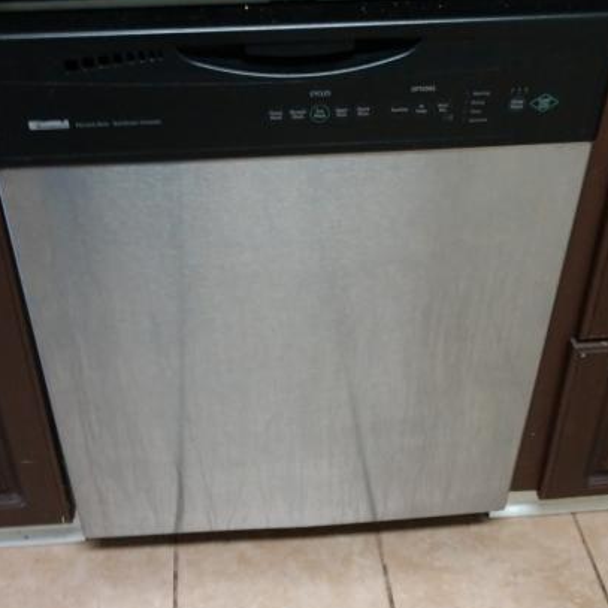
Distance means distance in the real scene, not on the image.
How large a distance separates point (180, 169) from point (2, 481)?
0.52 metres

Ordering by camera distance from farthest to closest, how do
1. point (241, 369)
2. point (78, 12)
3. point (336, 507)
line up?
point (336, 507), point (241, 369), point (78, 12)

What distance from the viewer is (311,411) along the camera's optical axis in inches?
42.5

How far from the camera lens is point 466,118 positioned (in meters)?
0.85

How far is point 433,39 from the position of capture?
0.80 metres

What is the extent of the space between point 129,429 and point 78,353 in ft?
0.43

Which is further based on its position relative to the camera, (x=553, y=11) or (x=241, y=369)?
(x=241, y=369)

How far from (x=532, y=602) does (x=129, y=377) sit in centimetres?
64

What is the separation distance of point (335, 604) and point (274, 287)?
0.51m

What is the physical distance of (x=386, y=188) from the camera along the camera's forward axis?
2.91 ft

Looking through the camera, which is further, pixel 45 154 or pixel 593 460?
pixel 593 460

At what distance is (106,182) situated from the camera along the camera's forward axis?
85 cm

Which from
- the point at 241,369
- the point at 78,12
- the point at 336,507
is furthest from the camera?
the point at 336,507

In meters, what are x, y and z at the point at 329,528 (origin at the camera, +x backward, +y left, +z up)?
(-1.32, -0.04, -0.33)

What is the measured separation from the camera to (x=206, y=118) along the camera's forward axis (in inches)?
32.3

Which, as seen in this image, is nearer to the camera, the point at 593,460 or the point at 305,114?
the point at 305,114

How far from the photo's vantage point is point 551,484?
48.0 inches

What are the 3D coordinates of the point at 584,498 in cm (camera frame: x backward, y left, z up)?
(-132, -41, -28)

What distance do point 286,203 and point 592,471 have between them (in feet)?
2.00

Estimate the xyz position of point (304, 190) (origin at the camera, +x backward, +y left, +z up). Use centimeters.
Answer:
(-87, 0, 11)

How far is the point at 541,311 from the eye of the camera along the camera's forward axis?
3.33 feet

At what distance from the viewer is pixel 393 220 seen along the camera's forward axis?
0.91 meters

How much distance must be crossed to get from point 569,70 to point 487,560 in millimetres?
728
